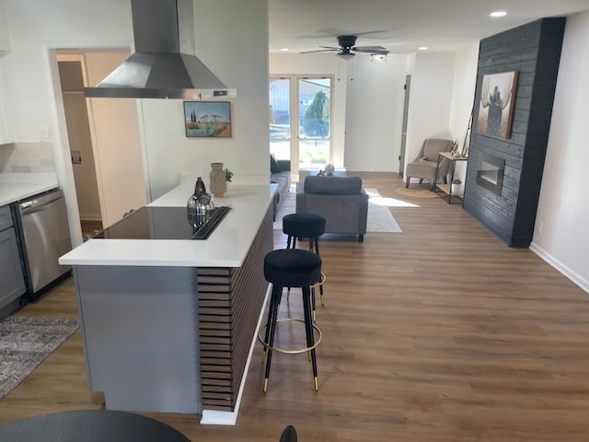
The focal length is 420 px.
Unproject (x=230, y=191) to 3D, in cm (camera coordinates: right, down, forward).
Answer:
(-56, -25, 368)

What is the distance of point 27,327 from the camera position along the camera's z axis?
335cm

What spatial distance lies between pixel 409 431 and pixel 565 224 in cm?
323

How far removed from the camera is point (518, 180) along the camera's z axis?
4.95 meters

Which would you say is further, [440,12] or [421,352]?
[440,12]

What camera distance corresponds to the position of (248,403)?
2.53 m

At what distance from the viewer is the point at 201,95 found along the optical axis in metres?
2.47

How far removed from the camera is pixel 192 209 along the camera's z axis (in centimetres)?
290

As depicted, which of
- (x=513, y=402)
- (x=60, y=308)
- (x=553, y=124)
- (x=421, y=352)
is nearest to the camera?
(x=513, y=402)

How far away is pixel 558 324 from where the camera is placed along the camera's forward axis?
3.44m

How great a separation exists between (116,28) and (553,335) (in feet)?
14.8

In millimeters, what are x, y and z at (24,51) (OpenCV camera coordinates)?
(-2472, -1554, 3859)

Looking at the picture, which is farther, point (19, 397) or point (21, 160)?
point (21, 160)

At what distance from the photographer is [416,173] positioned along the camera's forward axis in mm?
8117

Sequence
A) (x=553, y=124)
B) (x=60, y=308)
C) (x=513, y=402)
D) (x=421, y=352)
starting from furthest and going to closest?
(x=553, y=124), (x=60, y=308), (x=421, y=352), (x=513, y=402)

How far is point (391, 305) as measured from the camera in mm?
3752

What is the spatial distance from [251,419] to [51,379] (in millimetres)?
1368

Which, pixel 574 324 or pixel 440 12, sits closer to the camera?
pixel 574 324

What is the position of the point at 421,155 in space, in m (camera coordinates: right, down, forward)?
(2.61, -1.35, 8.62)

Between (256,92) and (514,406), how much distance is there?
3177 mm

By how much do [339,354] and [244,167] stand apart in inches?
78.9

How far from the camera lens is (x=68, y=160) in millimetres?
4125

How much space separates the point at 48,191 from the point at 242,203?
6.71ft
